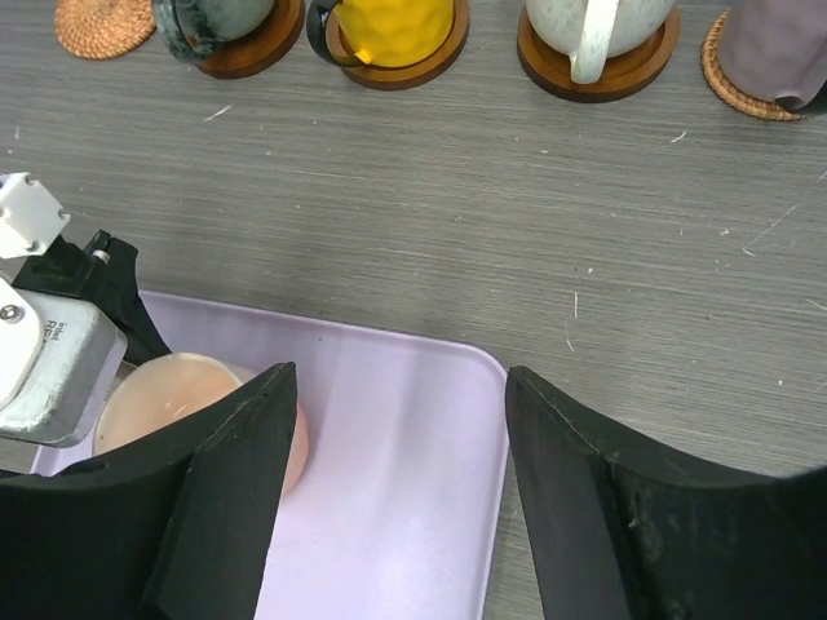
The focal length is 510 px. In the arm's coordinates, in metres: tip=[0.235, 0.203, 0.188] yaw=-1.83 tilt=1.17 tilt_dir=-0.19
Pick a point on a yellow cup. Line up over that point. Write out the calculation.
Yellow cup: at (389, 32)
Where the gripper would land: (452, 423)
Error right in the image ~ -0.030 m
Error up in the image ~ 0.253 m
Image right, in the arm's axes = (cos(yaw), sin(yaw)) = (cos(-1.83), sin(-1.83)) = (-0.256, -0.967)
Image up, in the arm's axes = (-sin(yaw), cos(yaw)) = (0.967, -0.256)
Move = error right * image right + error up * image up = -0.030 * (-0.256, -0.967) + 0.253 * (0.967, -0.256) = (0.252, -0.036) m
Target = tip + move = (0.235, 0.203) + (0.252, -0.036) = (0.487, 0.167) m
Length of the move = sqrt(0.252**2 + (-0.036)**2) = 0.255 m
Lined up already (within 0.02 m)? 0.255 >= 0.02, so no
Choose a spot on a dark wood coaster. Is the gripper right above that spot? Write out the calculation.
Dark wood coaster: at (246, 57)
Where the gripper would land: (452, 423)
Error right in the image ~ -0.153 m
Error up in the image ~ 0.284 m
Image right, in the arm's axes = (cos(yaw), sin(yaw)) = (cos(-1.83), sin(-1.83)) = (-0.256, -0.967)
Image up, in the arm's axes = (-sin(yaw), cos(yaw)) = (0.967, -0.256)
Move = error right * image right + error up * image up = -0.153 * (-0.256, -0.967) + 0.284 * (0.967, -0.256) = (0.314, 0.075) m
Target = tip + move = (0.235, 0.203) + (0.314, 0.075) = (0.549, 0.278) m
Length of the move = sqrt(0.314**2 + 0.075**2) = 0.323 m
Lined up (within 0.02 m)? 0.323 >= 0.02, so no
